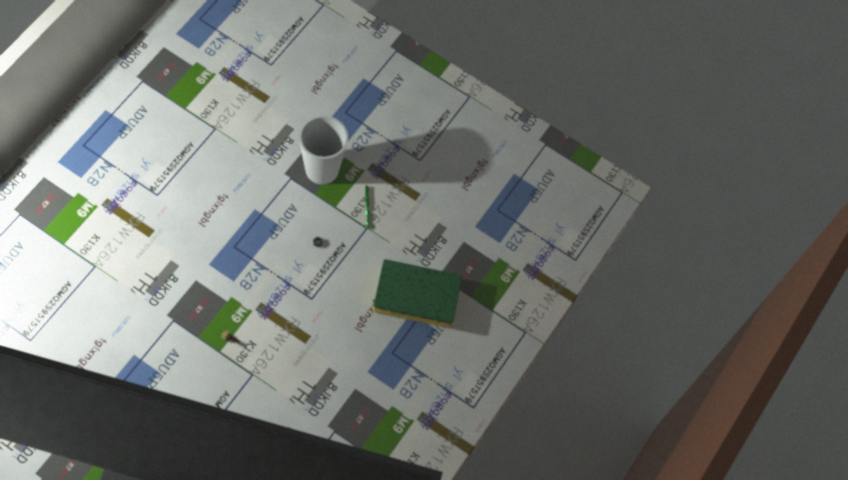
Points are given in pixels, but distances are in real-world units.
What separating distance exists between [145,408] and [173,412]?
3.3cm

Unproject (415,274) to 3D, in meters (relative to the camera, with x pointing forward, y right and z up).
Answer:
(1.893, -0.012, -0.048)

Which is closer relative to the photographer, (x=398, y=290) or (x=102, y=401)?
(x=102, y=401)

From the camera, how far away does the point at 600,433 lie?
2.70 metres

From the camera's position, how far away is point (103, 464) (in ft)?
5.23

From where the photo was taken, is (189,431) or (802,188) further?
(802,188)

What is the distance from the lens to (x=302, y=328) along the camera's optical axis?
1872 millimetres

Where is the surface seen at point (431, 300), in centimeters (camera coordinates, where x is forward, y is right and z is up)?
(187.9, 1.0, -8.4)

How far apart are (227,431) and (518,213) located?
0.77 meters

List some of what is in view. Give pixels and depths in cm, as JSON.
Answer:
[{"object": "sponge", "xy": [417, 293], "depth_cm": 188.2}]

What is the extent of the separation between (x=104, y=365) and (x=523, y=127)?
70.1 centimetres

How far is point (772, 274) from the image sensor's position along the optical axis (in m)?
2.88

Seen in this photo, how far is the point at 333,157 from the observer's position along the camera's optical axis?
6.151 feet

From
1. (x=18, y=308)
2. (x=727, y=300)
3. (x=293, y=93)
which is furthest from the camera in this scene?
(x=727, y=300)

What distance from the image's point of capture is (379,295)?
1875mm

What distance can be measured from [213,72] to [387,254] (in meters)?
0.39

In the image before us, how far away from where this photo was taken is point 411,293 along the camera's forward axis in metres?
1.88

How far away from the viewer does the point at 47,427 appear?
1503mm
